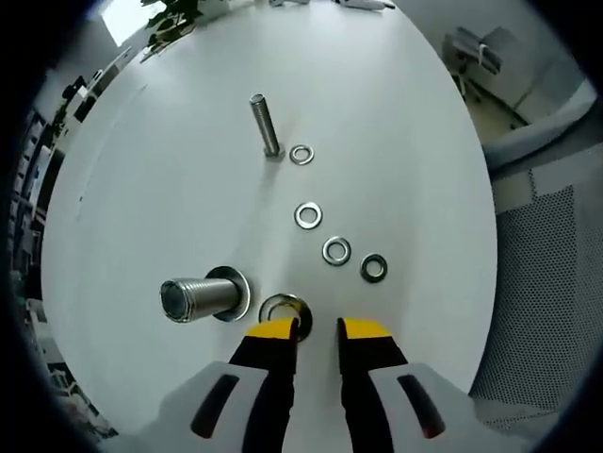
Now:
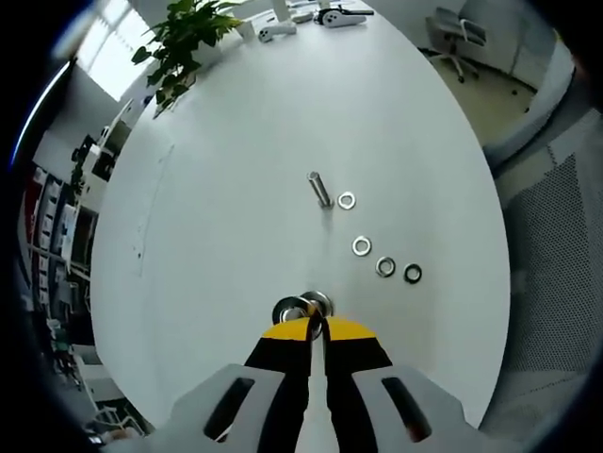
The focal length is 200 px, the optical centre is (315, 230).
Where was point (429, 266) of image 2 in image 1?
[397, 263]
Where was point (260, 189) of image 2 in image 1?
[207, 131]
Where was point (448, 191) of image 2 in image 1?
[437, 175]
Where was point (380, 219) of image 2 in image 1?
[341, 186]
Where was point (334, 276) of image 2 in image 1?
[264, 251]
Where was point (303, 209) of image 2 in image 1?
[246, 158]
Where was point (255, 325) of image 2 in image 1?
hidden
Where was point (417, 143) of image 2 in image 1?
[407, 117]
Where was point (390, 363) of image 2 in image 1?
on the gripper
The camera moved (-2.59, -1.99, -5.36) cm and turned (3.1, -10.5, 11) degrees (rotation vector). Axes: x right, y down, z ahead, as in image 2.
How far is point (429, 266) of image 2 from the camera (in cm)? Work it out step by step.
In image 1: (397, 263)
Lens distortion: too large to triangulate
Depth ≈ 17.3 cm
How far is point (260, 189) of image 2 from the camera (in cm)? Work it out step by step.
In image 1: (207, 131)
Lens distortion: too large to triangulate
Depth ≈ 24.1 cm
